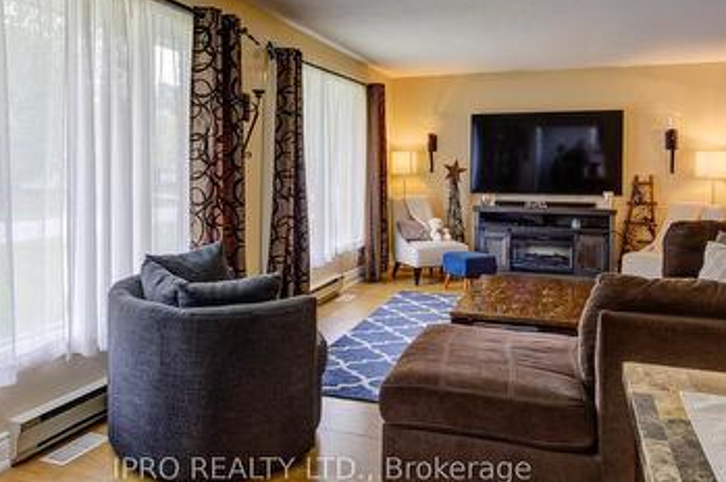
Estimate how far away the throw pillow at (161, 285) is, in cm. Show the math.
Opposite edges: (141, 265), (187, 283)
Physical size ≈ 21.3 cm
Size in pixels = √((187 − 141)² + (283 − 265)²) = 49 px
Focal length ≈ 590 px
Distance = focal length × physical size / size in pixels = 590 × 21.3 / 49 = 256.5 cm
